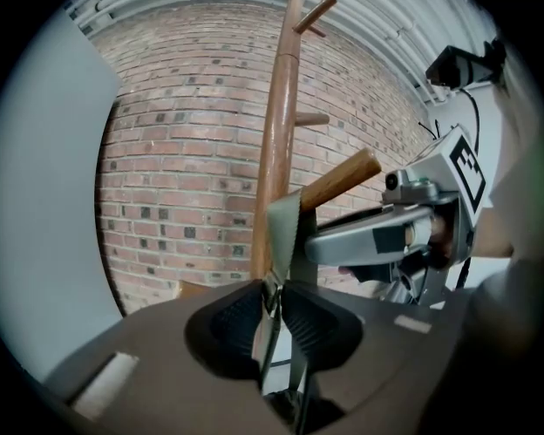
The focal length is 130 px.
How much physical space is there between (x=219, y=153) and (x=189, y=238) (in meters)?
0.313

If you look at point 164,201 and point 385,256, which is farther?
point 164,201

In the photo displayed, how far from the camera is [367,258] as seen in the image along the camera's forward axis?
7.6 centimetres

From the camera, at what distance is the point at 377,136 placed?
21.65 inches

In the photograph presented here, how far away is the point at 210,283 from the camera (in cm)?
46.7

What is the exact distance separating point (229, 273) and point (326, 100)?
85.5 centimetres

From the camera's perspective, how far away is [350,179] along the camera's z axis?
0.224 ft

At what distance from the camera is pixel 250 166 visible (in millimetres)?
434

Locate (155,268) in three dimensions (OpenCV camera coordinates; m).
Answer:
(-0.463, 0.204, 0.401)

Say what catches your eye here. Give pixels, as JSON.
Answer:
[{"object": "grey-green bag strap", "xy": [285, 230]}]

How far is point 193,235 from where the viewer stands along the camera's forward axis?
424 millimetres

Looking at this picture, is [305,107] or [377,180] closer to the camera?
[305,107]

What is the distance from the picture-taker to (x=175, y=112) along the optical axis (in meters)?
0.332

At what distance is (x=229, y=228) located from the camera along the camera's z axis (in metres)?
0.452

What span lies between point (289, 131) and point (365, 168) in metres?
0.098

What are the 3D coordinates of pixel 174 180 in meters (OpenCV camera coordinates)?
(-0.330, -0.125, 0.379)

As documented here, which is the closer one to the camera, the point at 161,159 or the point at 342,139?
the point at 161,159

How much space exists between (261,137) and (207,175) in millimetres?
233
